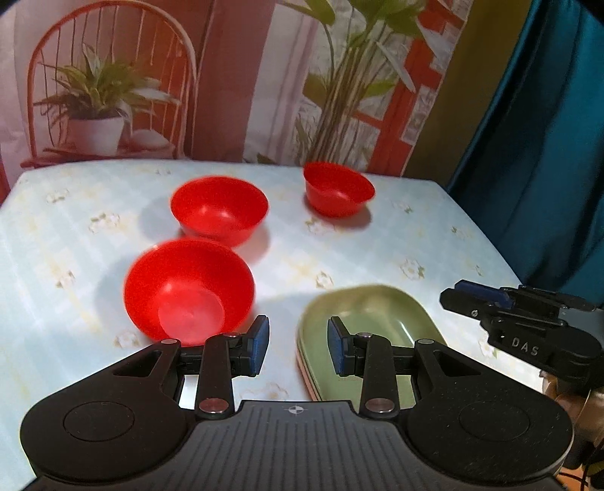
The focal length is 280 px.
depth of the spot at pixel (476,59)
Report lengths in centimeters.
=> 42.7 centimeters
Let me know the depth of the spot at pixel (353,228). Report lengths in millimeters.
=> 405 millimeters
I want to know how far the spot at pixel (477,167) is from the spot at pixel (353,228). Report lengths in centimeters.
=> 48.0 centimeters
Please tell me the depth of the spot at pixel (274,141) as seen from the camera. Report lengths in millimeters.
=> 544 millimeters
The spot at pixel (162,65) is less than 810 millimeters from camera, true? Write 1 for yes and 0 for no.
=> 1
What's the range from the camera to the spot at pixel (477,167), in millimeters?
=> 599 millimeters
